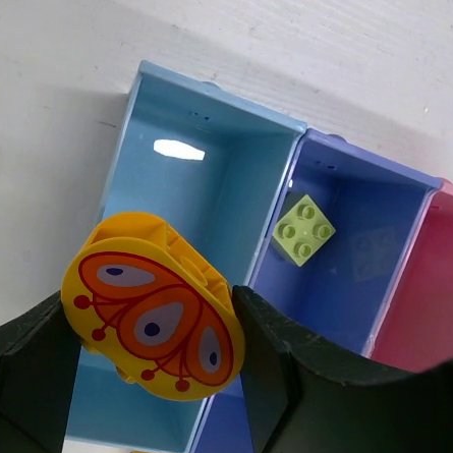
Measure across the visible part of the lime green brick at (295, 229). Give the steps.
Real size ~ 3.3 cm
Edges: (276, 249), (317, 208)
Size in pixels = sqrt((317 - 276)**2 + (249 - 208)**2) = 58 px
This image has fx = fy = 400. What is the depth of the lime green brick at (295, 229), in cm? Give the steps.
Depth = focal length * real size / size in pixels = 400 * 3.3 / 58 = 22.8 cm
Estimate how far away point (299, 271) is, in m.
0.262
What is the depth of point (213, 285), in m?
0.134
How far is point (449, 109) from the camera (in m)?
0.260
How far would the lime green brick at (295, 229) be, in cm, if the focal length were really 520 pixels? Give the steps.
Depth = focal length * real size / size in pixels = 520 * 3.3 / 58 = 29.6 cm
